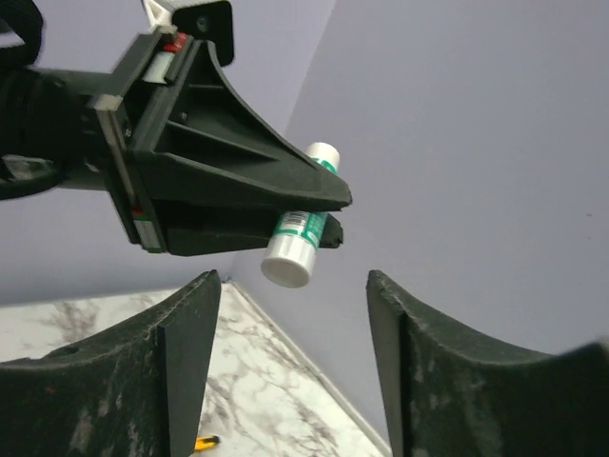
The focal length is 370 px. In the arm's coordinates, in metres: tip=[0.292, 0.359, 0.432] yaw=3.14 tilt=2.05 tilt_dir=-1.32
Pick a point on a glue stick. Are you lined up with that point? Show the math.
Glue stick: pixel (288, 262)
Going straight down, the gripper lands at: (292, 280)
Error right in the image ≈ -0.005 m
Error up in the image ≈ -0.007 m (measured in the arm's xy plane; from this camera angle, the point appears above the landing spot)
Image right, in the arm's axes = (cos(yaw), sin(yaw)) = (cos(3.14), sin(3.14)) = (-1.000, 0.002)
Image up, in the arm's axes = (-sin(yaw), cos(yaw)) = (-0.002, -1.000)
Move = error right × image right + error up × image up = -0.005 × (-1.000, 0.002) + (-0.007) × (-0.002, -1.000) = (0.005, 0.007) m
Target = tip + move = (0.292, 0.359) + (0.005, 0.007) = (0.297, 0.366) m
Length of the move = √(0.005² + 0.007²) = 0.009 m
Lined up (within 0.02 m)? 0.009 < 0.02, so yes
